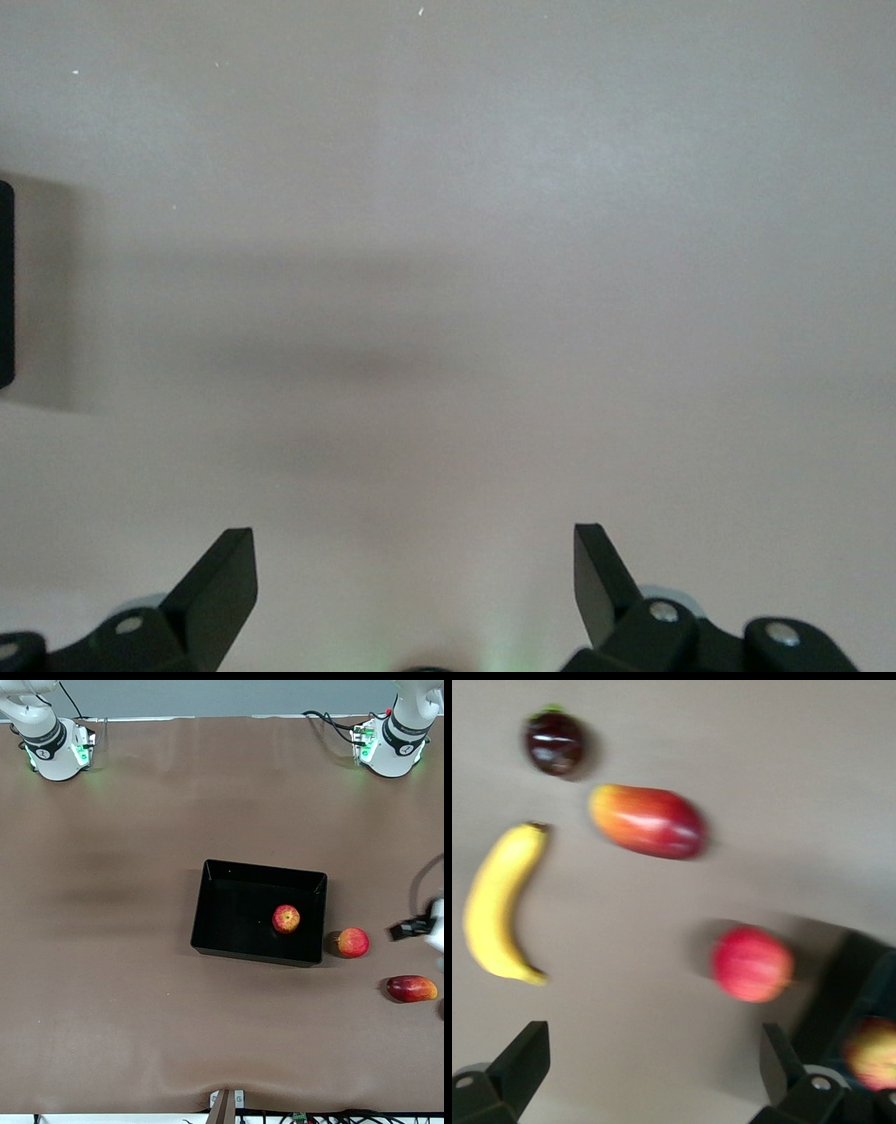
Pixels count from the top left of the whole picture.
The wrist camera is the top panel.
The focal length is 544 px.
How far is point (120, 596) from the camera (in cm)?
67.6
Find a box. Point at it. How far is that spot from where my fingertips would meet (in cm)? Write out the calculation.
Where the fingertips would meet: pixel (416, 534), depth ≈ 16.4 cm
Box: pixel (7, 280), depth ≈ 56.0 cm
Forward = object depth - fingertip depth = 56.0 - 16.4 = 39.6 cm
Right of the fingertips ≈ -45.3 cm
Down from the fingertips ≈ -12.0 cm
Total distance = √(forward² + right² + down²) = √(39.6² + (-45.3)² + (-12.0)²) = 61.4 cm
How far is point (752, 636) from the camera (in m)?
0.097
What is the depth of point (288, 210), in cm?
54.9
